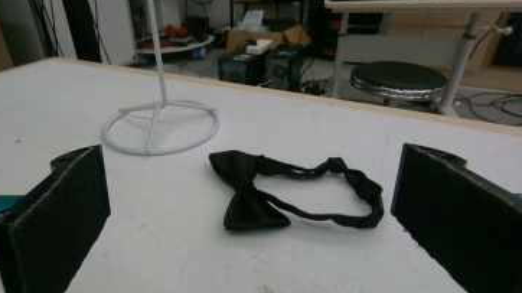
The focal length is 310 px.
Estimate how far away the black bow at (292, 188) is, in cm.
23.2
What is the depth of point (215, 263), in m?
0.201
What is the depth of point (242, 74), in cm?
161.6
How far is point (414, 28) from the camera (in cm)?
199.0
